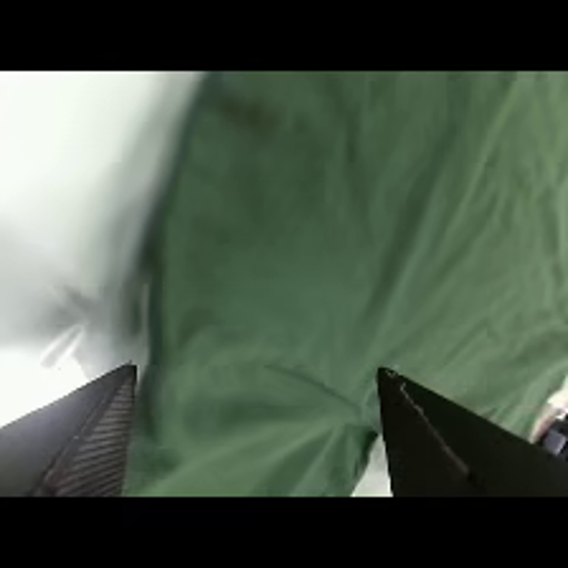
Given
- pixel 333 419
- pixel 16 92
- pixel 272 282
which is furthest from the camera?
pixel 333 419

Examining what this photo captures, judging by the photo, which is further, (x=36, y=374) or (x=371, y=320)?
(x=371, y=320)

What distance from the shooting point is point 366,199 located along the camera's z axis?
0.234m

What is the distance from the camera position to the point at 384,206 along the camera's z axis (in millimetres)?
245

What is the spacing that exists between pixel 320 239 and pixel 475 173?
101mm

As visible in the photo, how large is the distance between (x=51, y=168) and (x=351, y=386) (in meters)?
0.204

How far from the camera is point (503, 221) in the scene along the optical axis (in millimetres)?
331

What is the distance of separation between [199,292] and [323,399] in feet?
0.391

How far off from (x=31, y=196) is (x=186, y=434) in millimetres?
120

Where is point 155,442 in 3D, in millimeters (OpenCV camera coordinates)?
(-40, 54, 223)

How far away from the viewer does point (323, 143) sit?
202 mm

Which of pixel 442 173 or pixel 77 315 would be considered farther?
pixel 442 173

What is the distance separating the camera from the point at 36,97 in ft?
0.435

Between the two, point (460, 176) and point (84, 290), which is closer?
point (84, 290)

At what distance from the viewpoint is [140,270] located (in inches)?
6.95

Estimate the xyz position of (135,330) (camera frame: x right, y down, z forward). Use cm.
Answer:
(-4.0, 1.1, 18.8)

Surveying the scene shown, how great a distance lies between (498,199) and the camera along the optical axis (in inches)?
12.27

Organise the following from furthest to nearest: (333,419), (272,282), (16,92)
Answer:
(333,419), (272,282), (16,92)

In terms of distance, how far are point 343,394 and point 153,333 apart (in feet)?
0.461

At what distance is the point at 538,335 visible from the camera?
48.6 cm

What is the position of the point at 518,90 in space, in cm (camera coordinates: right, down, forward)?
(11.3, -9.1, 27.0)

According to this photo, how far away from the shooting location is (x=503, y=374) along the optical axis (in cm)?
47.5

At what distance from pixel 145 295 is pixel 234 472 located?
123 mm
